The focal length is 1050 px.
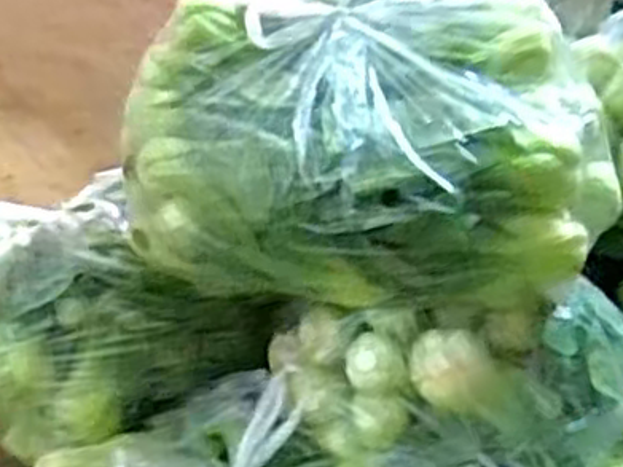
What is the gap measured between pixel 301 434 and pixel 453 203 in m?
0.258

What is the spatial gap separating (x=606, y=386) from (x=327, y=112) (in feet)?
1.201

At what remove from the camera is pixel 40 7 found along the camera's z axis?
242.8cm

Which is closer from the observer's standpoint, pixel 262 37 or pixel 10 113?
pixel 262 37

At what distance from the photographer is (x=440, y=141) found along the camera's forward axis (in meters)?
0.817

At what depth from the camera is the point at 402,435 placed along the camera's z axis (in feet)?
3.015

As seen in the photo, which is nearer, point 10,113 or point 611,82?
point 611,82

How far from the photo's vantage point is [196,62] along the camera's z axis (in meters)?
0.913

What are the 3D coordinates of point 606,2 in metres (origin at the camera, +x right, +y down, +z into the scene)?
(0.360, -0.279, 1.336)

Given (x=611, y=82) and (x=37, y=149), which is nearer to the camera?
(x=611, y=82)

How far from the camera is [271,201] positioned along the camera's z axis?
80.6 centimetres

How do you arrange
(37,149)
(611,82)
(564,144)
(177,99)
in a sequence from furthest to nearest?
(37,149)
(611,82)
(177,99)
(564,144)

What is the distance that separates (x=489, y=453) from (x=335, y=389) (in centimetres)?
14.7

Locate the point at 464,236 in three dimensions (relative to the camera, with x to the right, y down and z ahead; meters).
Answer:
(0.120, 0.004, 0.830)

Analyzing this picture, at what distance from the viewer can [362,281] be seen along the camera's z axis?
84.0 centimetres

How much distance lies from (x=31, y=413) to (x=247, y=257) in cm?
28.6

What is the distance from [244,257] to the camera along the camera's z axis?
0.827 meters

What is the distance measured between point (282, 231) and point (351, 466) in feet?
0.797

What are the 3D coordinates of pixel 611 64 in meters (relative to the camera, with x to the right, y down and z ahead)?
(0.304, -0.169, 1.103)

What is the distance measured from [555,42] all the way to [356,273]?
0.808 ft

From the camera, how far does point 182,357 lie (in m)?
0.986

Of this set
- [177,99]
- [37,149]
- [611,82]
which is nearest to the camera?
[177,99]

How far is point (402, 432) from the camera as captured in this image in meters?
0.915
